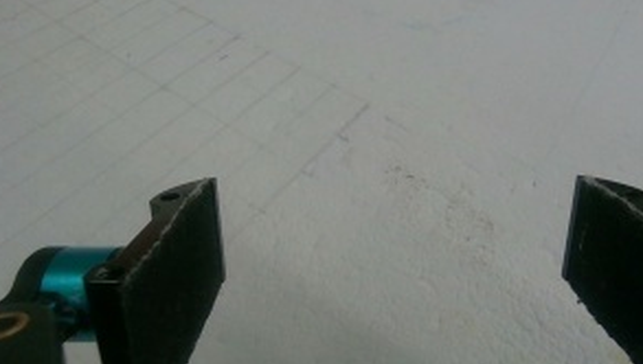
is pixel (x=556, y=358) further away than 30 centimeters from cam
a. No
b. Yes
a. No
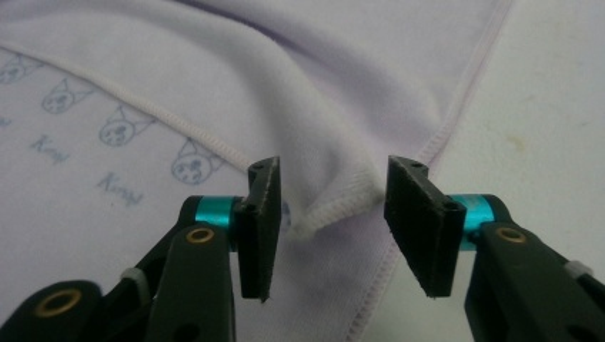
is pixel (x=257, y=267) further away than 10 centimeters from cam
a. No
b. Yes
a. No
